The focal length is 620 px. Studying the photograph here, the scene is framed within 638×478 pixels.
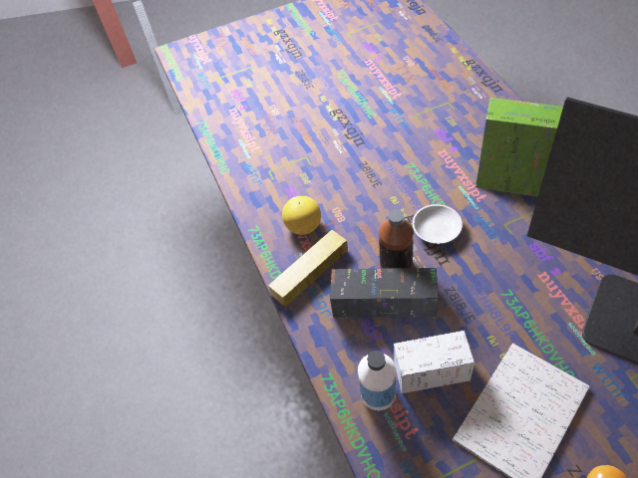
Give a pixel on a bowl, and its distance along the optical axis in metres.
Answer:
(437, 224), 1.322 metres

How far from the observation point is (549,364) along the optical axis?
43.35 inches

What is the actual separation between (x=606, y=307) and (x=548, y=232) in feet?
0.71

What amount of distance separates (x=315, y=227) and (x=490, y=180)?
1.315ft

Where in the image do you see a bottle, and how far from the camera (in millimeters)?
(377, 380), 1010 millimeters

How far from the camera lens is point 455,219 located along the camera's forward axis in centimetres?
131.3

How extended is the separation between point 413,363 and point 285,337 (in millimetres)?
1208

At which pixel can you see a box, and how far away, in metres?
(308, 268), 1.248 metres

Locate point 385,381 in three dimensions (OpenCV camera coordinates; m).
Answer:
(0.109, 0.236, 1.013)

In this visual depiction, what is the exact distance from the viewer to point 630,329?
112.5 cm

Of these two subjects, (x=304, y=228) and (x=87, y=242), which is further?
(x=87, y=242)

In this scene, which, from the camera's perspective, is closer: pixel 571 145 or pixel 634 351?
pixel 571 145

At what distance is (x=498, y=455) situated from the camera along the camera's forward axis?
40.05 inches

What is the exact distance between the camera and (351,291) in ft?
3.83

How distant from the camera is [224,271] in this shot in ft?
7.95

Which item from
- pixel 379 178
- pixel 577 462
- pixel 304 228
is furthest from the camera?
pixel 379 178

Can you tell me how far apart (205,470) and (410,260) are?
1150 millimetres

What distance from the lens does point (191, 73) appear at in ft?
5.65

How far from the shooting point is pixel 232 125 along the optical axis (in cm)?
157.8

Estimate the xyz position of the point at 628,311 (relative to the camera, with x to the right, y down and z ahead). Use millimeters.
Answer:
(586, 137, 1147)
